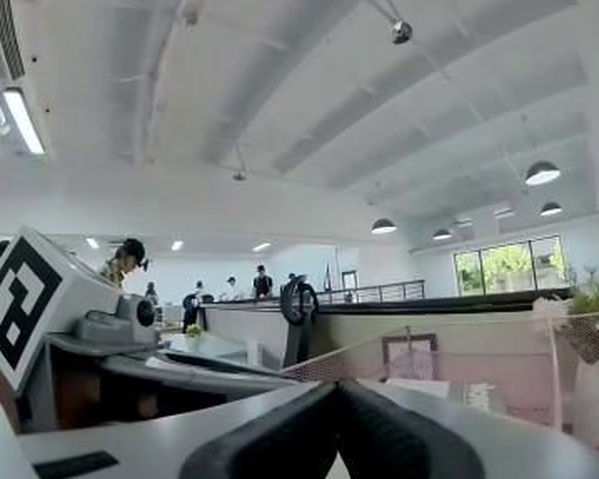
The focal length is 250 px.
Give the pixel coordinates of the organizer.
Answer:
(544,398)

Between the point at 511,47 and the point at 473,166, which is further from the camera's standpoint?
the point at 473,166

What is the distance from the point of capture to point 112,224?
403.0cm

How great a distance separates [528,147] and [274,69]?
187.71 inches

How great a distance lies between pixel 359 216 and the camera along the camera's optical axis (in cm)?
576.0

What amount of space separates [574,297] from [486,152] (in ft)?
17.38

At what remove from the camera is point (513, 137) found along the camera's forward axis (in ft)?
11.32

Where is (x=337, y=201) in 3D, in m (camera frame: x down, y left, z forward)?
(-0.897, -0.873, 5.761)

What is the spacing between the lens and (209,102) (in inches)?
127.00

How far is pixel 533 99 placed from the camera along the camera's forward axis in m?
2.61

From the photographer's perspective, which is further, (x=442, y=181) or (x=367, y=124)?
(x=442, y=181)

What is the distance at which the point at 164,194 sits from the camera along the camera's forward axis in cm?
438.7

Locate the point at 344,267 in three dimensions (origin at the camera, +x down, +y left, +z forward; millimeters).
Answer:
(635, -999, 5543)

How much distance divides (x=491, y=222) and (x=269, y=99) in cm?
532.3

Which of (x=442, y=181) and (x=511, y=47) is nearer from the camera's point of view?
(x=511, y=47)

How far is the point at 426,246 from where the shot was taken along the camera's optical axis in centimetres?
550.7

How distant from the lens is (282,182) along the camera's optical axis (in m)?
5.49

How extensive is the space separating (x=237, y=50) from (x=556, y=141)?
5.53 meters
